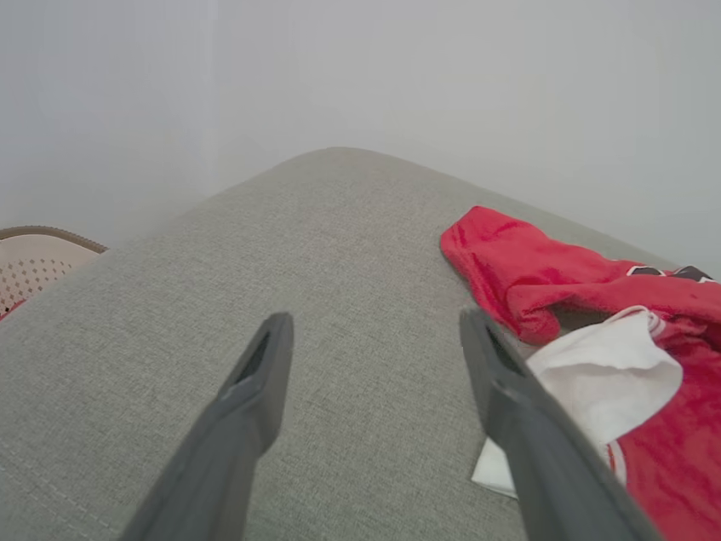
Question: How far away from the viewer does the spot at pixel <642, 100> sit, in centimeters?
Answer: 52.6 centimeters.

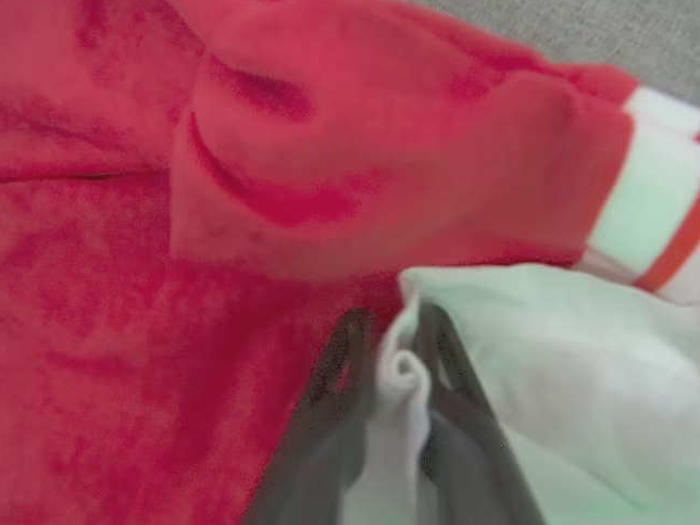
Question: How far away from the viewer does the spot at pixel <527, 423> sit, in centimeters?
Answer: 9.7 centimeters.

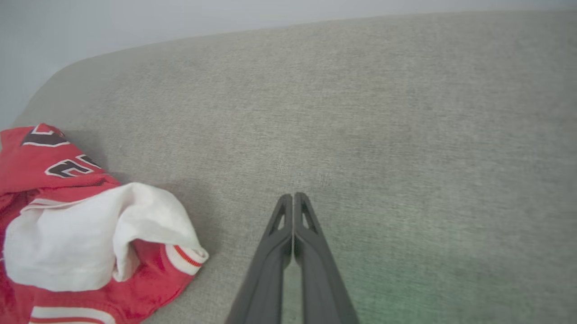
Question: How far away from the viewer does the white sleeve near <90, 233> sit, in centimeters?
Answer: 12.2 centimeters.

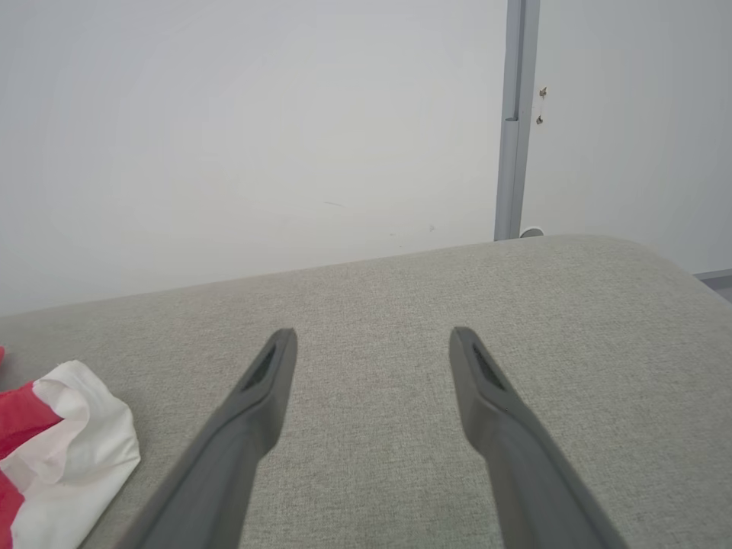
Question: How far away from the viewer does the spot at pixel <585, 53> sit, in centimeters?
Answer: 56.7 centimeters.

